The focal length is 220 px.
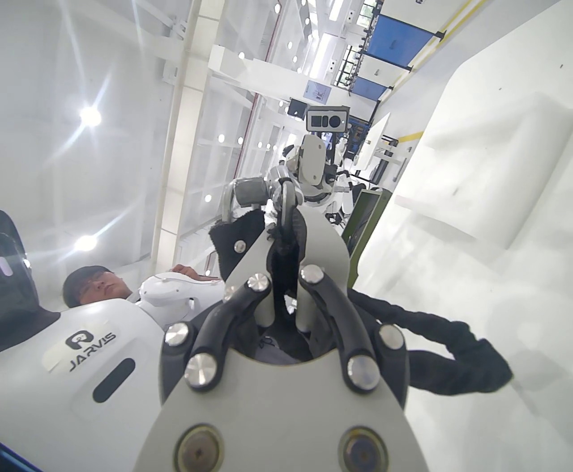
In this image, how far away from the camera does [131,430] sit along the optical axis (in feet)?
0.912

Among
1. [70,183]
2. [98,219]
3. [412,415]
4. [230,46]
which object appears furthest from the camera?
[230,46]

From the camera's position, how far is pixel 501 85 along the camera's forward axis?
1.029 feet

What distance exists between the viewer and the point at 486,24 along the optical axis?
1.781 metres

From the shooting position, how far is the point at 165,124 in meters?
3.728

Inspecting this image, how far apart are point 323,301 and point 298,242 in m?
0.043

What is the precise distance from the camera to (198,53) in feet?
11.197

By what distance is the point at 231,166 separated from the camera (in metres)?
5.697

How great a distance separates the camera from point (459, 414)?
0.201 meters

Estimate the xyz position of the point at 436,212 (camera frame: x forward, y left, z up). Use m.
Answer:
(0.317, -0.225, 0.023)

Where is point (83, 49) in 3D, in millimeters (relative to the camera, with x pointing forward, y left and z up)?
(2194, 2350, 2056)

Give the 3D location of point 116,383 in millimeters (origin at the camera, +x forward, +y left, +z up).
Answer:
(296, 253, -233)

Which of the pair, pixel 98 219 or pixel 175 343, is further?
pixel 98 219

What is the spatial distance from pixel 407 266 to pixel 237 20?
17.762 feet

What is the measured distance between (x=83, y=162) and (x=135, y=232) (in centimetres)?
156.9

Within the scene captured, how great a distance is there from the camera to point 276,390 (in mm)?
54

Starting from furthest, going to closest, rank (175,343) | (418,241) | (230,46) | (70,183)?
1. (230,46)
2. (70,183)
3. (418,241)
4. (175,343)

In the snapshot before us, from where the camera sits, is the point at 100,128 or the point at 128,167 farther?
the point at 128,167

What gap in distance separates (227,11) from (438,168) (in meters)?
5.061

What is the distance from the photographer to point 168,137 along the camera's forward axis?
3.647 m

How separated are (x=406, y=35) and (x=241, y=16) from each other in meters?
3.053

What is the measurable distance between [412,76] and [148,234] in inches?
224.57
